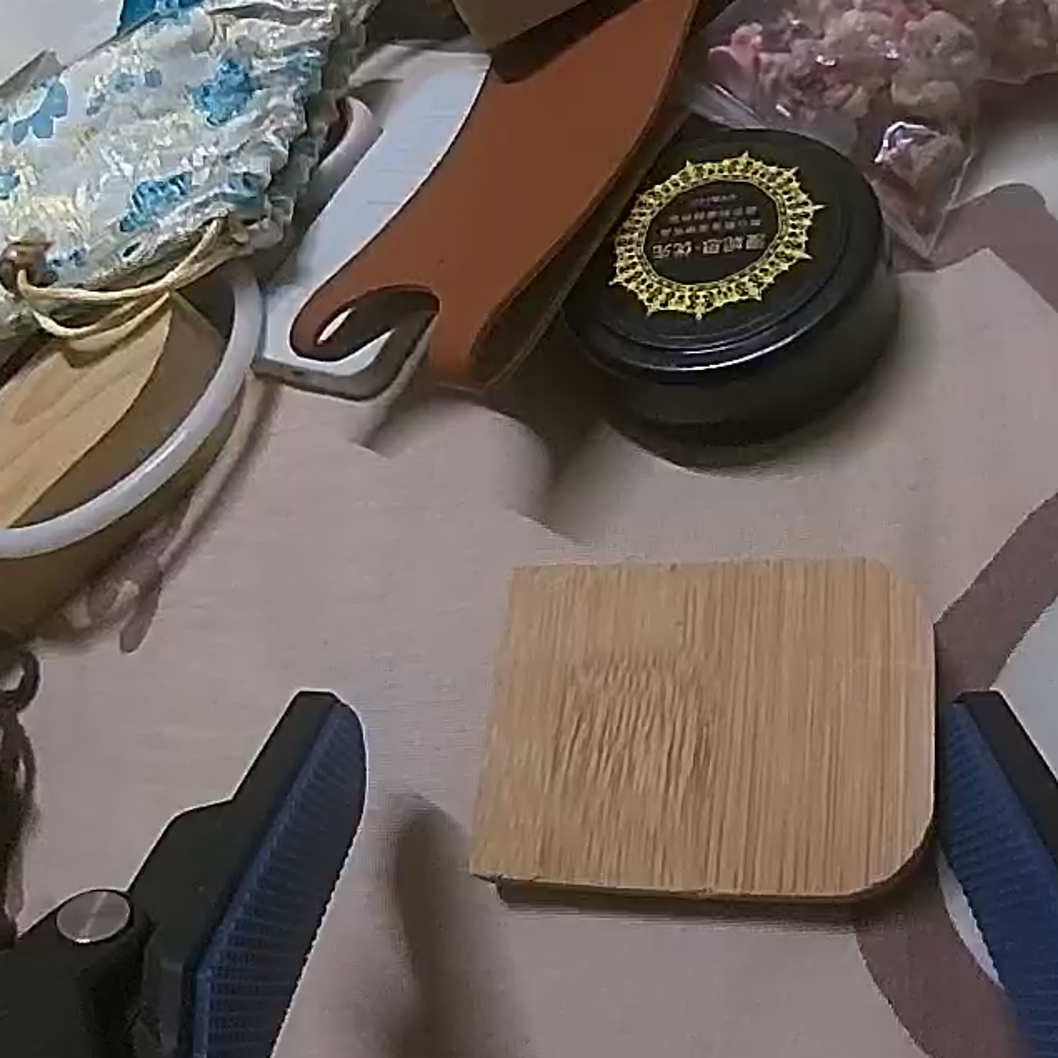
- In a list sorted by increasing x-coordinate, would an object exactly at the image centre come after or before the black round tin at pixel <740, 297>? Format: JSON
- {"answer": "before"}
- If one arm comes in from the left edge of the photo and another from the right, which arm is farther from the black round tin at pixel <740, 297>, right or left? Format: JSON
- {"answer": "left"}
